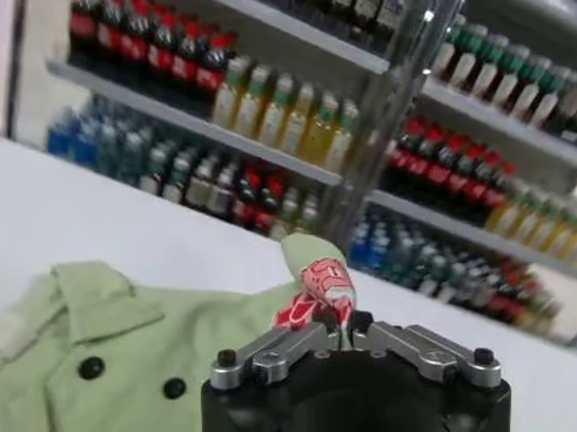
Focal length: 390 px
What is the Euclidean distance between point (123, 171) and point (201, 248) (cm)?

about 92.0 centimetres

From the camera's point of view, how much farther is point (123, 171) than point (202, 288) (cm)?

about 86.3 centimetres

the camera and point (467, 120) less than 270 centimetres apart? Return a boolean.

true

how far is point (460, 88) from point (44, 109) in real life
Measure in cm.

about 149.3 centimetres

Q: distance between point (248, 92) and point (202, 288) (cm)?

about 88.5 centimetres

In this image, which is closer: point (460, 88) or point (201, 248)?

point (201, 248)

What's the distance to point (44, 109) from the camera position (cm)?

about 153.3 centimetres

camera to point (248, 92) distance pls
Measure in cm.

about 115.4 centimetres

